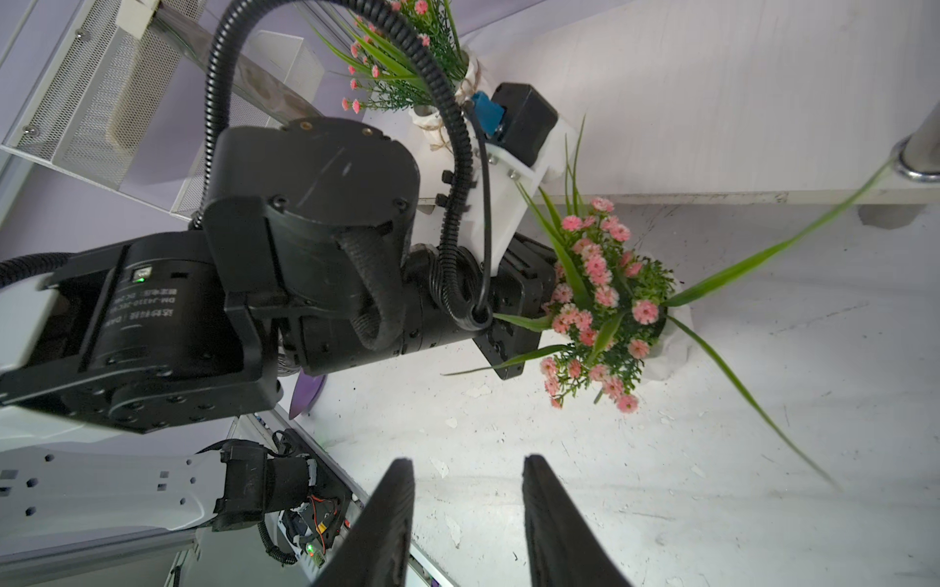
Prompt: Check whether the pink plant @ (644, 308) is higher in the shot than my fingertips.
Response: Yes.

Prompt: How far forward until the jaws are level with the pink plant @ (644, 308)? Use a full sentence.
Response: Along the gripper's pointing direction, the pink plant @ (644, 308) lies ahead of the fingertips by 8.8 centimetres.

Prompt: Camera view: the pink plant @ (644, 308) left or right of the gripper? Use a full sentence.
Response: Compared with the jaws, the pink plant @ (644, 308) is off to the right.

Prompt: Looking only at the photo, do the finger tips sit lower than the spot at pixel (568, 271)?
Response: Yes.

